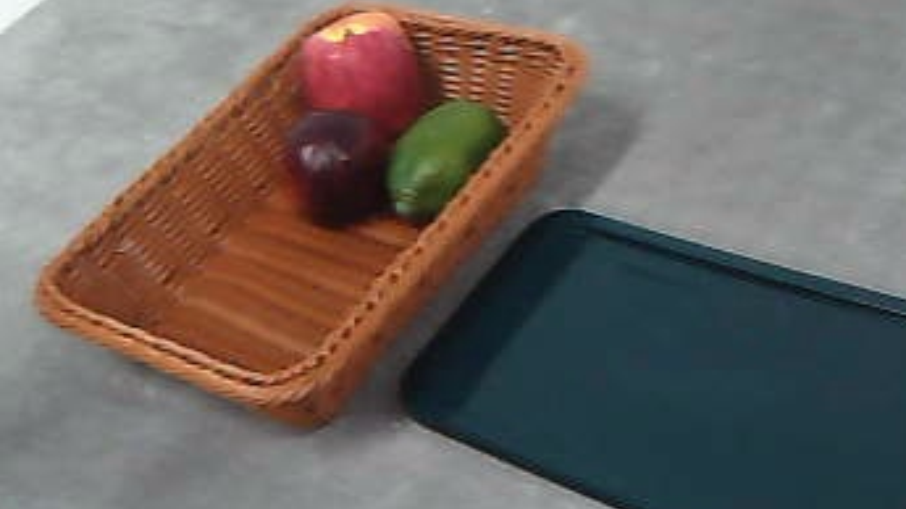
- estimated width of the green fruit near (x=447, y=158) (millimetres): 44
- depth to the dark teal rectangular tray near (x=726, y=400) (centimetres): 55.2
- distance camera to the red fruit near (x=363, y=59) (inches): 26.3
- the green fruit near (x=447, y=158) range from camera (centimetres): 62.4
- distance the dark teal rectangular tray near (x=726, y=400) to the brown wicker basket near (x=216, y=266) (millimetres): 299
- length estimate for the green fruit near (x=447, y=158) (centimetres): 7.2
